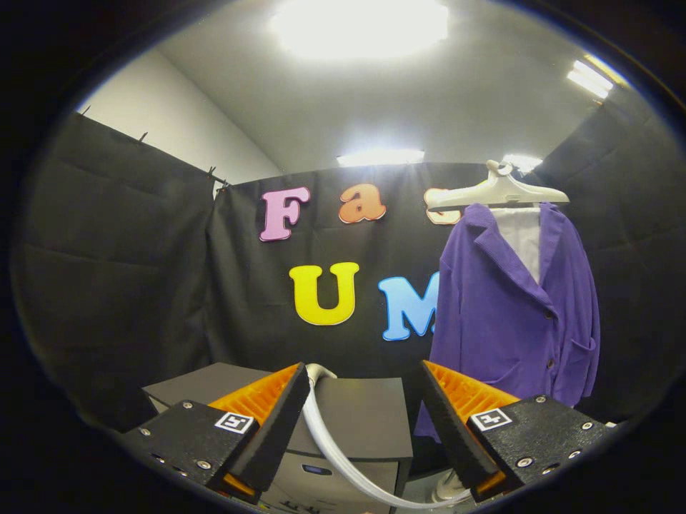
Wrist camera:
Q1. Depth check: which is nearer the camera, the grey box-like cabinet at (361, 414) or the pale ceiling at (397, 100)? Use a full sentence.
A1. Measured from the camera, the closer of the grey box-like cabinet at (361, 414) and the pale ceiling at (397, 100) is the grey box-like cabinet.

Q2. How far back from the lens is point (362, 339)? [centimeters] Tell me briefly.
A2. The distance from the camera to point (362, 339) is 88.8cm.

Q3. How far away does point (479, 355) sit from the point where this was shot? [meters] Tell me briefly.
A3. Measured from the camera, point (479, 355) is 0.331m away.

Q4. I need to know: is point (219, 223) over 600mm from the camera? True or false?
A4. true

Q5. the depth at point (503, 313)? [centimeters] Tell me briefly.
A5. The depth of point (503, 313) is 34.2cm.

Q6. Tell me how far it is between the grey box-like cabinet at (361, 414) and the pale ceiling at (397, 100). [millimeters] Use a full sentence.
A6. distance from the grey box-like cabinet at (361, 414) to the pale ceiling at (397, 100) is roughly 2480mm

